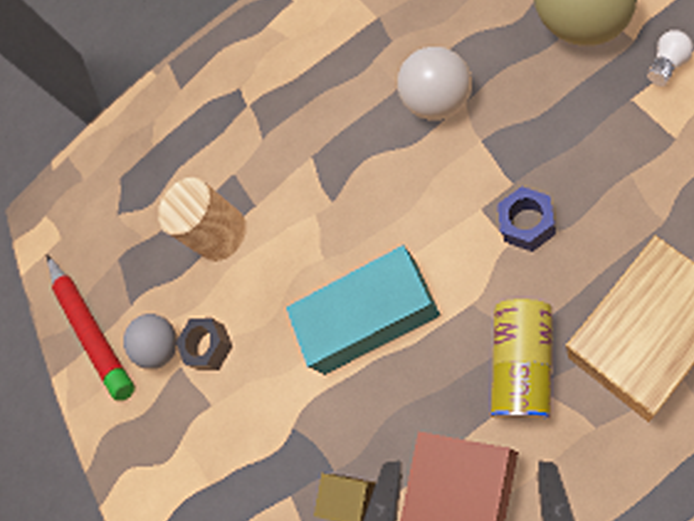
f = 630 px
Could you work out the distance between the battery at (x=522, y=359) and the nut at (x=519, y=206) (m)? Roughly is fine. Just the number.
0.08
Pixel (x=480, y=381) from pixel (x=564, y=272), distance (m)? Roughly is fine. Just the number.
0.07
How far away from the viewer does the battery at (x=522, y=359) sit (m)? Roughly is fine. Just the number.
0.25
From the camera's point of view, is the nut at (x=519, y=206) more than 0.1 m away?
Yes
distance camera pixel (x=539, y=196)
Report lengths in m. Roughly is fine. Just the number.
0.29
